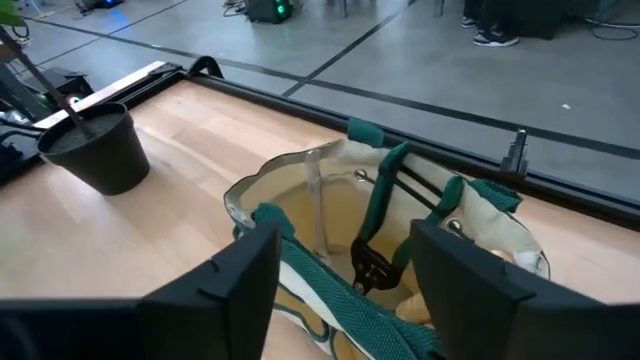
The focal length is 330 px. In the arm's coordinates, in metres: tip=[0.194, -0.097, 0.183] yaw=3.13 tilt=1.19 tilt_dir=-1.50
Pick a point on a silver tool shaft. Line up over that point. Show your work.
Silver tool shaft: pixel (319, 204)
Where the gripper would land: (368, 310)
Offset right in the picture: about -0.032 m
Offset up in the picture: about 0.111 m
Picture right, in the arm's axes = (cos(yaw), sin(yaw)) = (cos(3.13), sin(3.13)) = (-1.000, 0.012)
Picture up, in the arm's axes = (-sin(yaw), cos(yaw)) = (-0.012, -1.000)
Move = offset right * picture right + offset up * picture up = -0.032 * (-1.000, 0.012) + 0.111 * (-0.012, -1.000) = (0.031, -0.111) m
Target = tip + move = (0.194, -0.097) + (0.031, -0.111) = (0.225, -0.208) m
Length of the move = sqrt(0.031^2 + (-0.111)^2) = 0.115 m
Lined up to begin with (within 0.02 m)? 0.115 >= 0.02, so no
